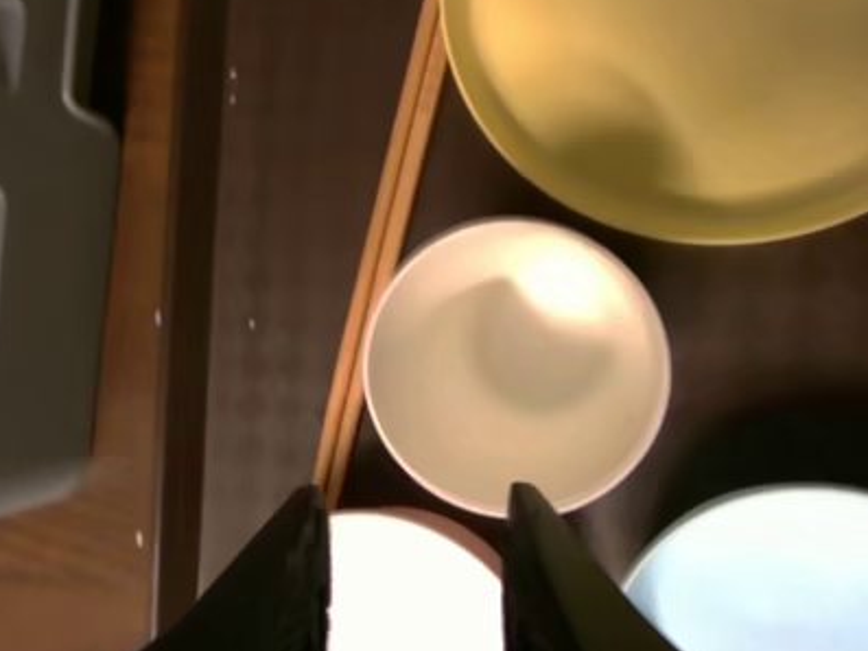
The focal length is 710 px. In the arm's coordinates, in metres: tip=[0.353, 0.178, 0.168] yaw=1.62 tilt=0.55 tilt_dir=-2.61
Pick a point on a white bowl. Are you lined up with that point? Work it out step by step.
White bowl: at (517, 354)
Where the gripper would land: (534, 410)
Offset right in the image ≈ -0.007 m
Offset up in the image ≈ 0.019 m
Image right, in the arm's axes = (cos(yaw), sin(yaw)) = (cos(1.62), sin(1.62)) = (-0.049, 0.999)
Image up, in the arm's axes = (-sin(yaw), cos(yaw)) = (-0.999, -0.049)
Move = offset right · image right + offset up · image up = -0.007 · (-0.049, 0.999) + 0.019 · (-0.999, -0.049) = (-0.019, -0.008) m
New position = tip + move = (0.353, 0.178) + (-0.019, -0.008) = (0.334, 0.170) m
Distance to move = √((-0.019)² + (-0.008)²) = 0.021 m
Lined up (within 0.02 m)? 0.021 ≥ 0.02, so no
